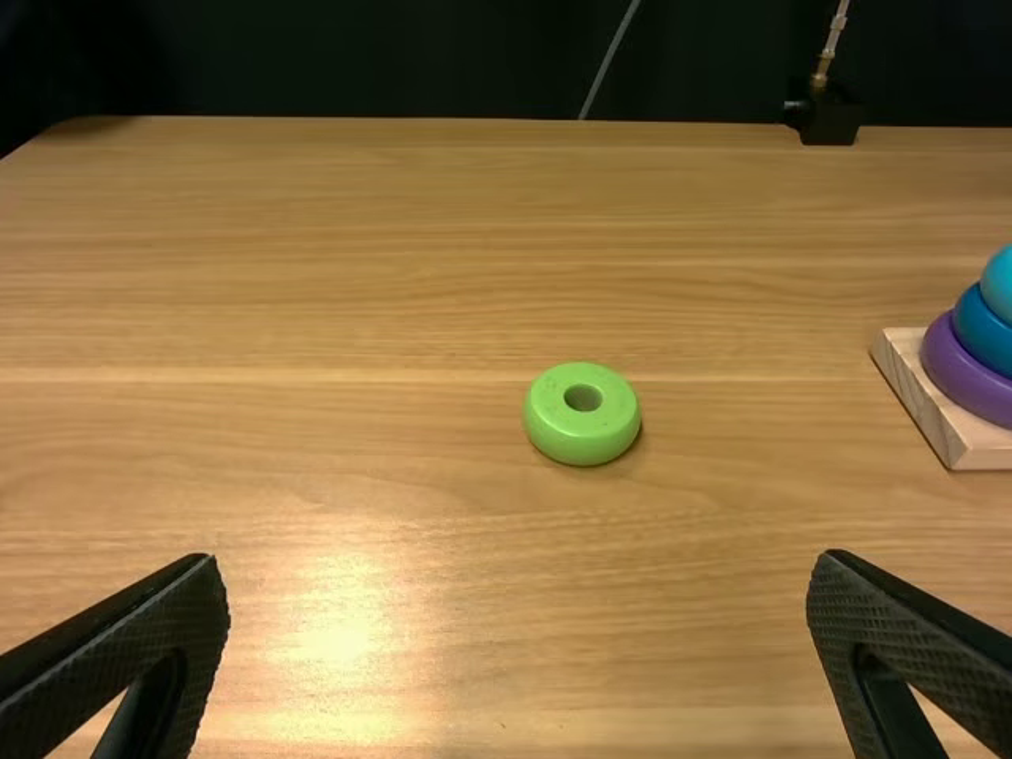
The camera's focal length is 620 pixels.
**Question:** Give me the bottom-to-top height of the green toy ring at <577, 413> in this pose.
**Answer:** 0.020 meters

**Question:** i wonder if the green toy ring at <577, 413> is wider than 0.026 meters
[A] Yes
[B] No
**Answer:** [A]

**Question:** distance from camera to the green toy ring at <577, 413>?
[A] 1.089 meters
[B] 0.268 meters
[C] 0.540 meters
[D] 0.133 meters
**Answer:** [B]

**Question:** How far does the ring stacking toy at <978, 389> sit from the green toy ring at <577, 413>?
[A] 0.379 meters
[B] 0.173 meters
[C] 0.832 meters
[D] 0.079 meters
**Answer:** [B]

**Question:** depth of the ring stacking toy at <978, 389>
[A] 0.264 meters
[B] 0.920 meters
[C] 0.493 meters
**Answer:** [A]

